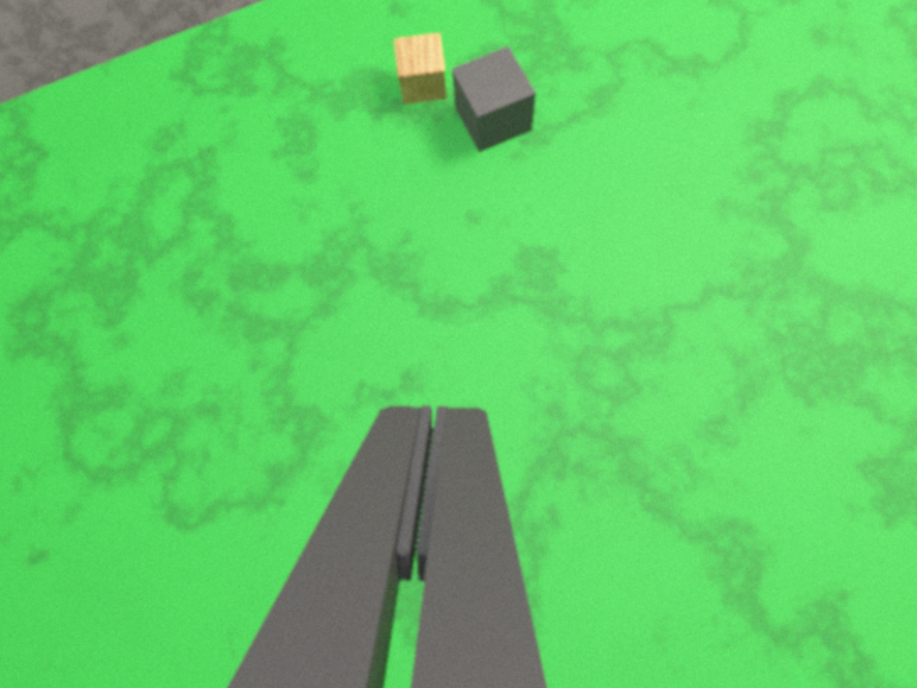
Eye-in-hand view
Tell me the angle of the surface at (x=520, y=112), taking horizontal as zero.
90°

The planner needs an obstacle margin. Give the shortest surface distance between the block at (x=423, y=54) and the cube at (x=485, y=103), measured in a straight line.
0.8 centimeters

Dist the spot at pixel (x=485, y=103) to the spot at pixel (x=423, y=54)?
6.0 centimeters

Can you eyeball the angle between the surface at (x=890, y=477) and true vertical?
90°

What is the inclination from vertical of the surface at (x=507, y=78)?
90°

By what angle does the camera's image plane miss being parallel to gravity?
74°

